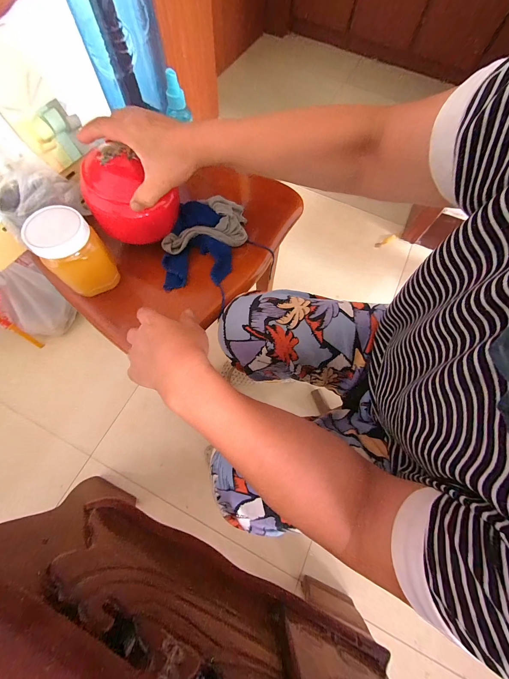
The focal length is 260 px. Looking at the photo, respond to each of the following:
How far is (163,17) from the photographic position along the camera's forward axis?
88.8 centimetres

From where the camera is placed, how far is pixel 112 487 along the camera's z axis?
2.193ft

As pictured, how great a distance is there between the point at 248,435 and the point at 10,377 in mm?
906

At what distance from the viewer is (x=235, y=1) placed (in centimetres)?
127.7

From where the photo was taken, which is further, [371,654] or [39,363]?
[39,363]

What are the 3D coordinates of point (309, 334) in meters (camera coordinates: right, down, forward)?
(0.076, -0.006, 0.366)

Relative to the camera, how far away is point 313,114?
0.303 m

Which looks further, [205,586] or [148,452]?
[148,452]

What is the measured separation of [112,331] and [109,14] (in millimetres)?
470

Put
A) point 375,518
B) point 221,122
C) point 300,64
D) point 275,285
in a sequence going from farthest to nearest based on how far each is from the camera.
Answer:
point 300,64 > point 275,285 > point 221,122 > point 375,518

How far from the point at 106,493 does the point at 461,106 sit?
868 mm

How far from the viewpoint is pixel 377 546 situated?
0.714 ft

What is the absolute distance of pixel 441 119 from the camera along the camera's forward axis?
0.228 metres

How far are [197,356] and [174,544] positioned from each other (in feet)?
1.430

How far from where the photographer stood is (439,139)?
0.235 m

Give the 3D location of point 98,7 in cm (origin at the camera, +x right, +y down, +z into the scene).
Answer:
(-22.5, -47.9, 38.0)

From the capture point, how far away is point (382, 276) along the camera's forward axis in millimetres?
951

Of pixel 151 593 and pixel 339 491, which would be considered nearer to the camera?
pixel 339 491

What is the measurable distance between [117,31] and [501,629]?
77.9cm

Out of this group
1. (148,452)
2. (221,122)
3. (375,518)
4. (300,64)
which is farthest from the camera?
(300,64)

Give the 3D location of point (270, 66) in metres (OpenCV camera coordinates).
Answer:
(0.085, -1.453, 1.399)

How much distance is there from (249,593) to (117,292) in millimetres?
545

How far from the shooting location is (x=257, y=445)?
0.228m
